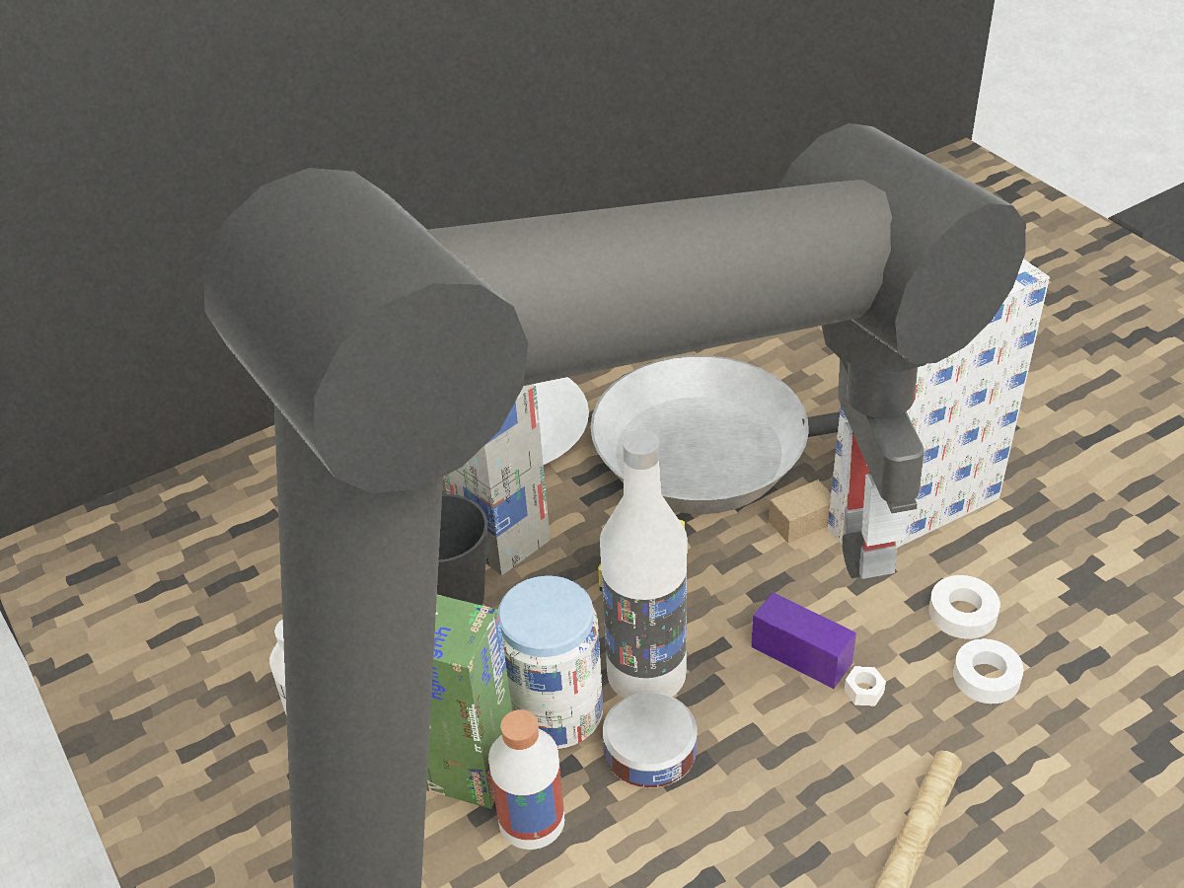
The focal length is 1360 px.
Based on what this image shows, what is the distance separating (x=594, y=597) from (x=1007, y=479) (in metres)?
0.477

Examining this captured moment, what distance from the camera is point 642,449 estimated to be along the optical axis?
1.096 meters

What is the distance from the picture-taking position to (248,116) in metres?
1.356

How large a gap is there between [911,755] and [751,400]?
492 millimetres

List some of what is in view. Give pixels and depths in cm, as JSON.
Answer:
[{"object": "can", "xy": [649, 740], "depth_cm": 120.6}, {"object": "nut", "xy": [866, 678], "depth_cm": 128.0}]

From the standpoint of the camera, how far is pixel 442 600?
44.01 inches

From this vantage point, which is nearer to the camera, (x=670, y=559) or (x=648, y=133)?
(x=670, y=559)

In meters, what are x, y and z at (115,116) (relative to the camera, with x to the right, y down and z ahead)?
(-0.450, -0.309, 1.281)

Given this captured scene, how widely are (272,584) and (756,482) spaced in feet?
1.730

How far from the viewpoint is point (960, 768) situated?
3.921 ft

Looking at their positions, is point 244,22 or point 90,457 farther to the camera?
point 90,457

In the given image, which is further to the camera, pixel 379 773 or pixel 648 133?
pixel 648 133

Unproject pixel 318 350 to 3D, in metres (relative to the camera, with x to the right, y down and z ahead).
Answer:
(-0.112, -0.038, 0.557)

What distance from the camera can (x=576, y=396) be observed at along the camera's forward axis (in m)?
1.578

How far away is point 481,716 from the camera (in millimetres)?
1123

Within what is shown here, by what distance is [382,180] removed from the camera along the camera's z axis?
4.873ft

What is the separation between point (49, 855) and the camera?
197.0 cm

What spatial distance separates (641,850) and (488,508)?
1.201 feet
